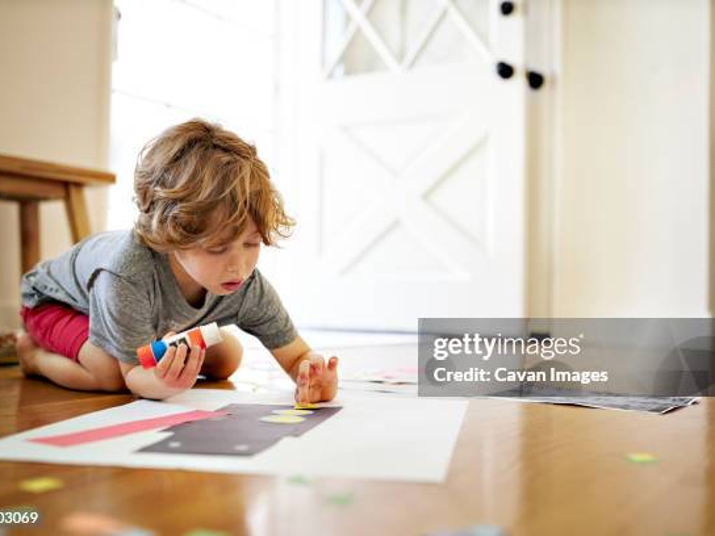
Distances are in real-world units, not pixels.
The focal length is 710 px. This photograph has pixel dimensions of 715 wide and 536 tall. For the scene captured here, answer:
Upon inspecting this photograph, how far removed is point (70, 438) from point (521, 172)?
1.92 metres

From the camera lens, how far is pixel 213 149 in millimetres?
973

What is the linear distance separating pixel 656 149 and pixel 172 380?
1.91 metres

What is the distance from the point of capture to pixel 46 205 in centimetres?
212

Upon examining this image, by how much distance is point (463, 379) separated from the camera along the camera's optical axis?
121 cm

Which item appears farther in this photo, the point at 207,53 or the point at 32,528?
the point at 207,53

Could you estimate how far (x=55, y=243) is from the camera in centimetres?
215

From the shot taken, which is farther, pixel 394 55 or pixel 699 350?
pixel 394 55

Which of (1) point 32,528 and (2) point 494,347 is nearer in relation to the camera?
(1) point 32,528

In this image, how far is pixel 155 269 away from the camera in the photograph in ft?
3.43

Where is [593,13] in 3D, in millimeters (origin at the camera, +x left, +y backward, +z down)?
(-789, -2398, -851)

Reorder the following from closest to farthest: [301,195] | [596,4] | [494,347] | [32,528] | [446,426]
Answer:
[32,528], [446,426], [494,347], [596,4], [301,195]

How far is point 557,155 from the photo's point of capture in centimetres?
244

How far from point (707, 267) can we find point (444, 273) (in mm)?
831

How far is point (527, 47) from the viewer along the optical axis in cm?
245

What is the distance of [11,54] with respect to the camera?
1982 mm

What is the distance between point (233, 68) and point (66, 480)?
271 centimetres

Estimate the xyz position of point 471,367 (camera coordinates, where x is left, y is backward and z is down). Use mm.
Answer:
(-210, -1321, 183)

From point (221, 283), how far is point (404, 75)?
5.95 feet

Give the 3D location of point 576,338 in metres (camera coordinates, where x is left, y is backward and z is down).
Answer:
(-0.62, -2.02, 0.20)

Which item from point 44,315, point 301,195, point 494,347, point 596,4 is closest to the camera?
point 44,315

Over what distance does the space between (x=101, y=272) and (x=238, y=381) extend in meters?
0.32

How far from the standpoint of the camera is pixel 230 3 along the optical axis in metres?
3.00
